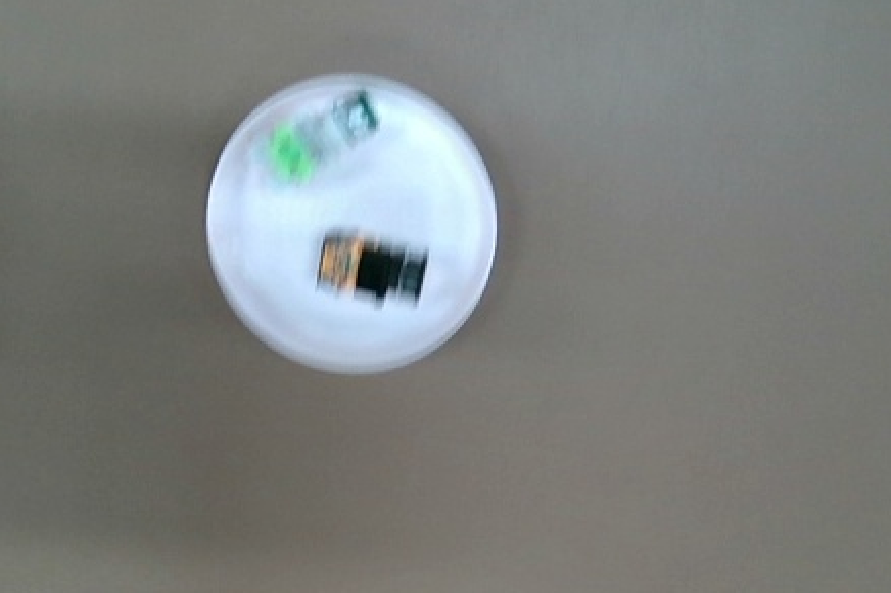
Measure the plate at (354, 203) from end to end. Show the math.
Real size ~ 19.1 cm
Endpoints: (351, 74), (351, 371)
Size in the image = 371 - 74 = 297 px
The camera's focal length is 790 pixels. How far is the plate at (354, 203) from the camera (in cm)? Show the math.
Depth = focal length * real size / size in the image = 790 * 19.1 / 297 = 50.8 cm
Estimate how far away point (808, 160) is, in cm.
50.5
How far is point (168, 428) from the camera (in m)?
0.564
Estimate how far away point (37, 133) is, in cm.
50.5
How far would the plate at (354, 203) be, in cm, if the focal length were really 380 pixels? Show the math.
Depth = focal length * real size / size in the image = 380 * 19.1 / 297 = 24.4 cm
